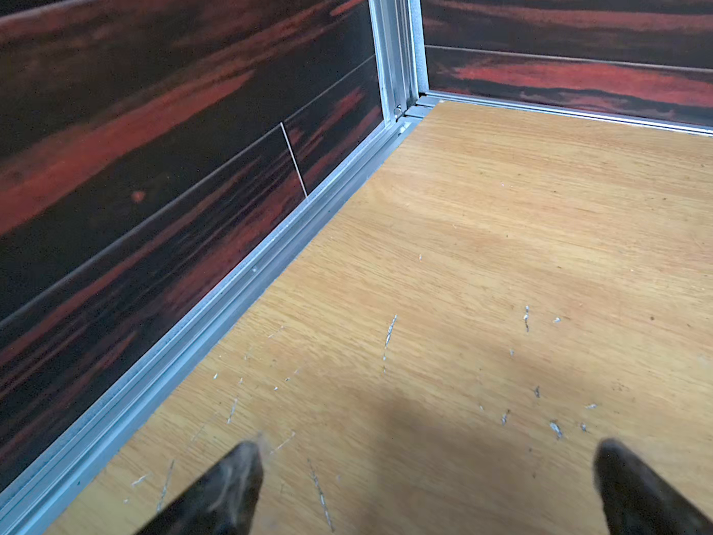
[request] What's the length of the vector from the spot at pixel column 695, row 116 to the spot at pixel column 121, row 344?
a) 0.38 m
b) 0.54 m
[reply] b) 0.54 m
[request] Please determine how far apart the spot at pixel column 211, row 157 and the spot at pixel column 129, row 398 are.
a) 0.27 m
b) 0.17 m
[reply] b) 0.17 m
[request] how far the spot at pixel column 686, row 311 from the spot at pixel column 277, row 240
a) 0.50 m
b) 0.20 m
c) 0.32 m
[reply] c) 0.32 m
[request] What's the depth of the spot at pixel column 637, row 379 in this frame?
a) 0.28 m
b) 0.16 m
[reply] b) 0.16 m
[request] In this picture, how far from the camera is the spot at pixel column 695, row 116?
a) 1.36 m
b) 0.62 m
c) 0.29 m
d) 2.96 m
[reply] c) 0.29 m
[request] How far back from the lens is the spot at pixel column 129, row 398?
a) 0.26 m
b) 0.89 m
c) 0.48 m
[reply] a) 0.26 m
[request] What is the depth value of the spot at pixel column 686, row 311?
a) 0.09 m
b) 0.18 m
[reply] b) 0.18 m
